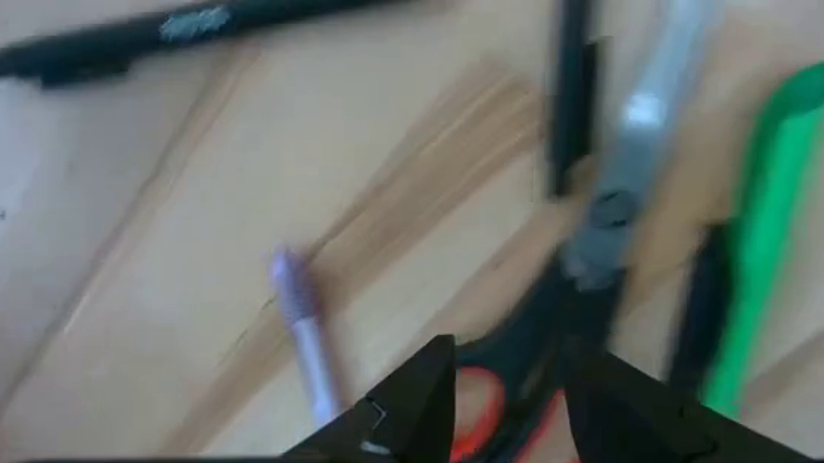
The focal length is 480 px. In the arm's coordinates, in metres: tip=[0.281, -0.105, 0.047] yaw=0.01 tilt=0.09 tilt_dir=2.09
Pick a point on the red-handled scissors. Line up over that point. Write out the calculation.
Red-handled scissors: at (590, 276)
Spot straight below the gripper: (504, 282)
Gap right in the image ≈ 0.029 m
Gap up in the image ≈ 0.004 m
Image right, in the arm's axes = (cos(yaw), sin(yaw)) = (cos(0.01), sin(0.01)) = (1.000, 0.010)
Image up, in the arm's axes = (-sin(yaw), cos(yaw)) = (-0.010, 1.000)
Move = gap right × image right + gap up × image up = 0.029 × (1.000, 0.010) + 0.004 × (-0.010, 1.000) = (0.029, 0.004) m
Target = tip + move = (0.281, -0.105) + (0.029, 0.004) = (0.310, -0.101) m
Distance to move = √(0.029² + 0.004²) = 0.029 m
Already lined up (within 0.02 m)? 0.029 ≥ 0.02, so no
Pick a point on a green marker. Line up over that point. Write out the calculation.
Green marker: at (760, 224)
Spot straight below the gripper: (504, 282)
Gap right in the image ≈ 0.079 m
Gap up in the image ≈ 0.022 m
Image right, in the arm's axes = (cos(yaw), sin(yaw)) = (cos(0.01), sin(0.01)) = (1.000, 0.010)
Image up, in the arm's axes = (-sin(yaw), cos(yaw)) = (-0.010, 1.000)
Move = gap right × image right + gap up × image up = 0.079 × (1.000, 0.010) + 0.022 × (-0.010, 1.000) = (0.079, 0.023) m
Target = tip + move = (0.281, -0.105) + (0.079, 0.023) = (0.360, -0.082) m
Distance to move = √(0.079² + 0.023²) = 0.082 m
Already lined up (within 0.02 m)? 0.082 ≥ 0.02, so no
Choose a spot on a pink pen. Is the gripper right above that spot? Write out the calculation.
Pink pen: at (307, 322)
Spot straight below the gripper: (504, 282)
Gap right in the image ≈ -0.070 m
Gap up in the image ≈ -0.015 m
Image right, in the arm's axes = (cos(yaw), sin(yaw)) = (cos(0.01), sin(0.01)) = (1.000, 0.010)
Image up, in the arm's axes = (-sin(yaw), cos(yaw)) = (-0.010, 1.000)
Move = gap right × image right + gap up × image up = -0.070 × (1.000, 0.010) + (-0.015) × (-0.010, 1.000) = (-0.070, -0.016) m
Target = tip + move = (0.281, -0.105) + (-0.070, -0.016) = (0.211, -0.121) m
Distance to move = √((-0.070)² + (-0.016)²) = 0.072 m
Lined up (within 0.02 m)? 0.072 ≥ 0.02, so no
